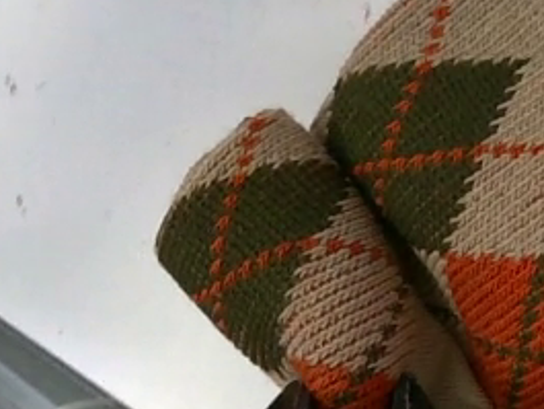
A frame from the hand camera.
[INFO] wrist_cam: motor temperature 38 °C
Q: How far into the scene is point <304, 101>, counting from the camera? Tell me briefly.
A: 19.6 cm, roughly.
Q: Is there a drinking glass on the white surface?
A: No, there is no drinking glass in view.
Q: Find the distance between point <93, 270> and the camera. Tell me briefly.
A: Looks like 26.1 cm.
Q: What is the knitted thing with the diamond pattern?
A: It looks like a folded or rolled argyle sock.
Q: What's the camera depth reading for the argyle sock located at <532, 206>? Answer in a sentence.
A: That's 11.9 cm.
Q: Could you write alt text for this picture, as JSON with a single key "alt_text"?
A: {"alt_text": "Folded beige knit with green and orange argyle diamonds on a white surface"}
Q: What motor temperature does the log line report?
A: 38 °C
